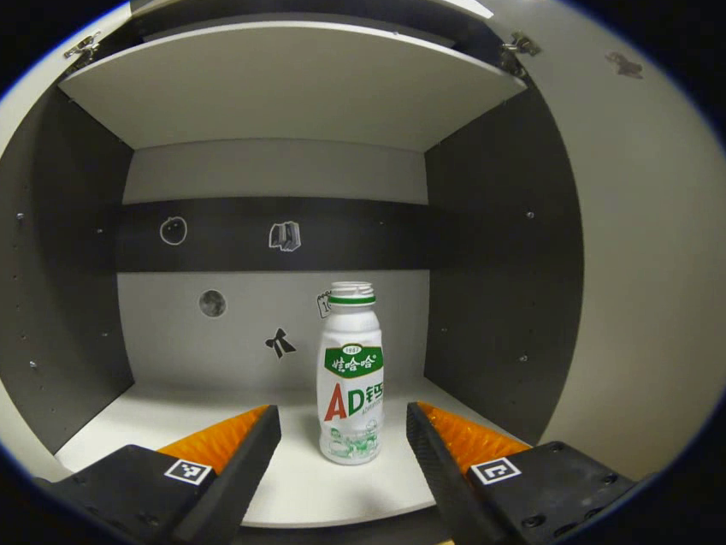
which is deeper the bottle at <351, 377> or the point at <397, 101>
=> For the bottle at <351, 377> versus the point at <397, 101>, the deeper object is the point at <397, 101>.
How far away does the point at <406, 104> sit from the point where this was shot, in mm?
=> The range from the camera to the point at <406, 104> is 284 millimeters.
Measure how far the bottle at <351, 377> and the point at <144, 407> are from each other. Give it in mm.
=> From the bottle at <351, 377> to the point at <144, 407> it is 331 millimeters.
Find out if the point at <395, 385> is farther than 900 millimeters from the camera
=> No.
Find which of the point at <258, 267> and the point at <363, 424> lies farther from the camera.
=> Comparing the point at <363, 424> and the point at <258, 267>, the more distant object is the point at <258, 267>.
